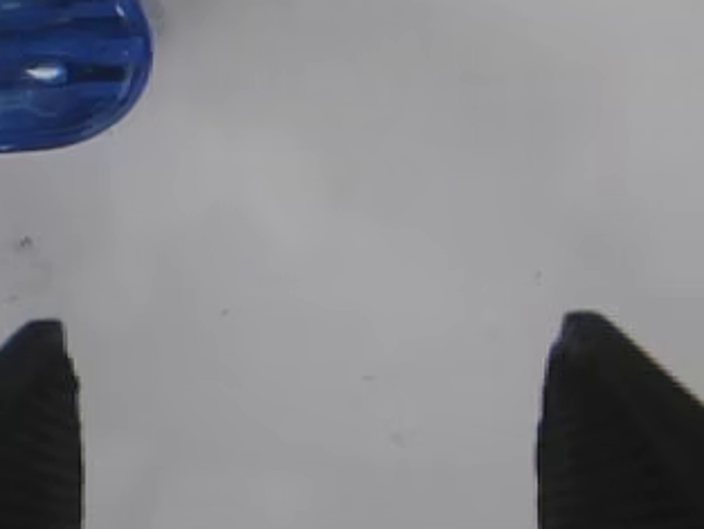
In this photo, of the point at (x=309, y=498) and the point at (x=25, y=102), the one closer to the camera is the point at (x=25, y=102).
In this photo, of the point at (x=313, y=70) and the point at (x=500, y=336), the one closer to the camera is the point at (x=313, y=70).
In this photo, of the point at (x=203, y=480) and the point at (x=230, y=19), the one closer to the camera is the point at (x=230, y=19).
